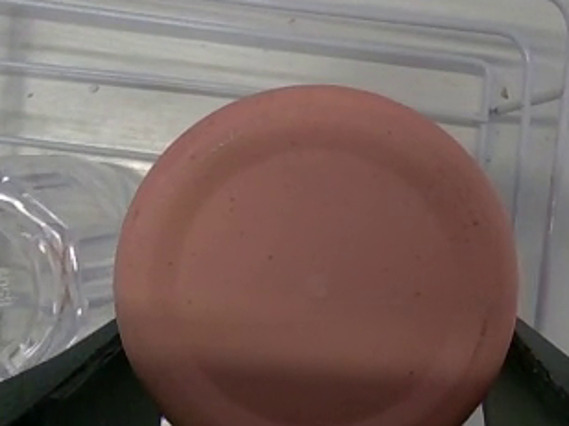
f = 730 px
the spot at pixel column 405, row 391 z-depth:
11.1 cm.
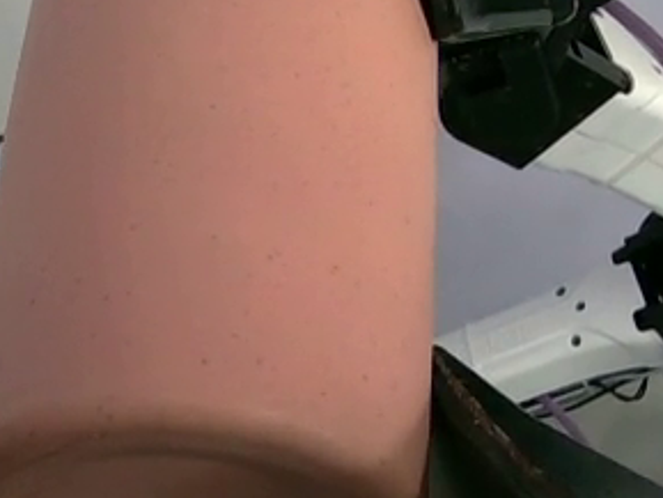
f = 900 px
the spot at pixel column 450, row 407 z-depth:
11.7 cm.
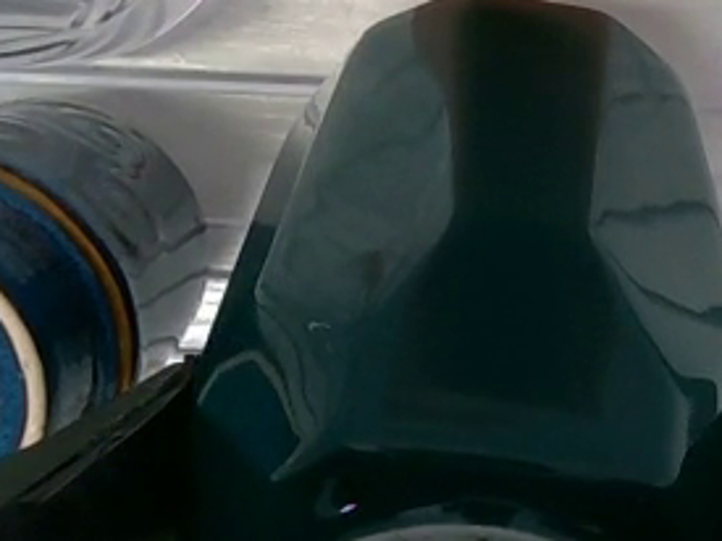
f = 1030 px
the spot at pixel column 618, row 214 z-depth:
12.4 cm.
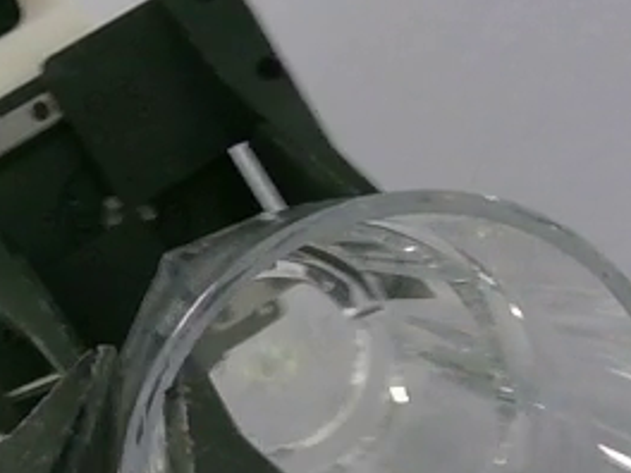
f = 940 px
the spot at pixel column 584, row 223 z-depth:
70.3 cm.
